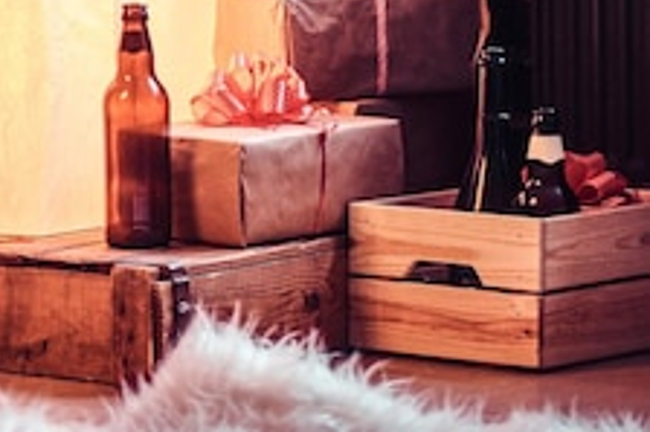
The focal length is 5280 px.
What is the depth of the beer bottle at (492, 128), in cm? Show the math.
Edge pixels: (504, 46), (479, 212)
Actual size ≈ 17.4 cm
Apparent size = sqrt((504 - 479)^2 + (212 - 46)^2) = 168 px
Depth = focal length * actual size / apparent size = 5280 * 17.4 / 168 = 546.9 cm
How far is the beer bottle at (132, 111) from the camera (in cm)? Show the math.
Edge pixels: (136, 2), (136, 249)
Actual size ≈ 25.0 cm
Apparent size = 249 - 2 = 247 px
Depth = focal length * actual size / apparent size = 5280 * 25.0 / 247 = 534.4 cm
